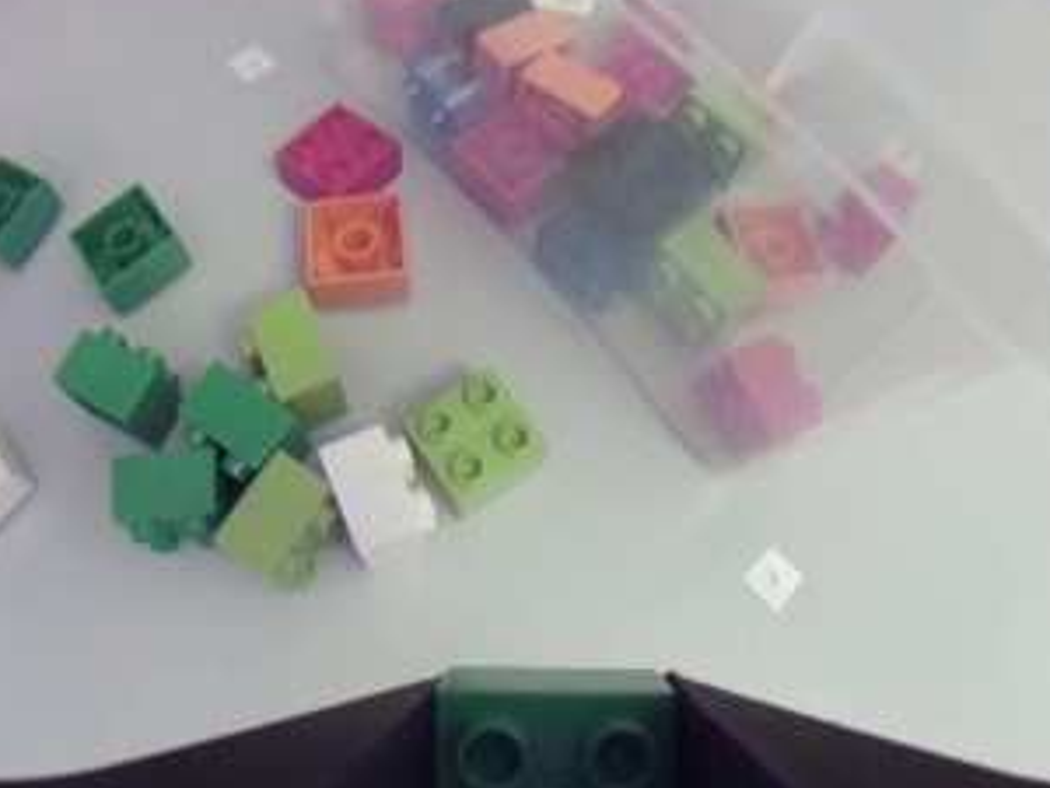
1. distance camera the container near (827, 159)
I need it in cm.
Approximately 9.6 centimetres.
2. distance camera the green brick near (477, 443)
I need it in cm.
Approximately 22.8 centimetres.
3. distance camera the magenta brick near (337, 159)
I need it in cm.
Approximately 24.2 centimetres.
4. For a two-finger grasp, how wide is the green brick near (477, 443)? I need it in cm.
Around 3.2 centimetres across.
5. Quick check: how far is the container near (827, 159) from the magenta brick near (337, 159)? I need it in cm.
It comes to 19.5 centimetres.
